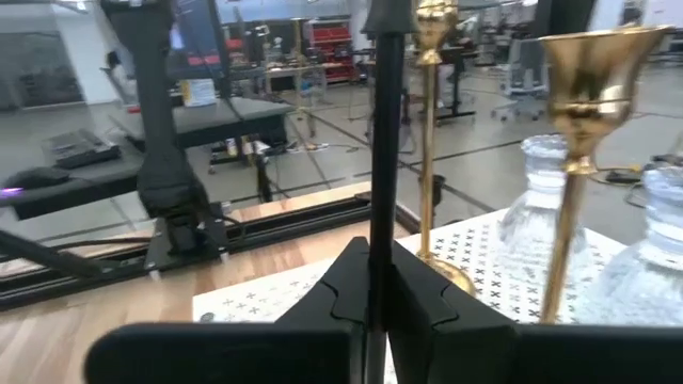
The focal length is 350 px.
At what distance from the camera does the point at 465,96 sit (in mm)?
5282

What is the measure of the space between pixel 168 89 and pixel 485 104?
5.259 metres

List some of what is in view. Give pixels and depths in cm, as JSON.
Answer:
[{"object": "black holder", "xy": [385, 127], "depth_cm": 7.5}]

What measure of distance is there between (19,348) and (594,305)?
0.599 meters

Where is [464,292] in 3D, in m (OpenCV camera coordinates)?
(0.025, 0.020, 0.070)

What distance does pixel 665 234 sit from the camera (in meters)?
0.168

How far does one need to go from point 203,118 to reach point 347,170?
92.63 inches

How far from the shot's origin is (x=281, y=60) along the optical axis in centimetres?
463.4

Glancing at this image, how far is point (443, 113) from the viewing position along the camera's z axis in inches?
189.84

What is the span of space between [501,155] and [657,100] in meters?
3.154

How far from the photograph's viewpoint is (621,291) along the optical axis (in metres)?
0.187

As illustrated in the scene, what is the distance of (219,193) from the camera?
9.549 feet

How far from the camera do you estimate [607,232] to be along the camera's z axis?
6.887 ft

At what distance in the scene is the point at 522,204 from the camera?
25.1 cm

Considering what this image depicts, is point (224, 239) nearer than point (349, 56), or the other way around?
point (224, 239)

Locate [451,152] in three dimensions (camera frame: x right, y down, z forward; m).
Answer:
(1.128, -0.427, 3.549)

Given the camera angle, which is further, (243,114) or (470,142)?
(470,142)
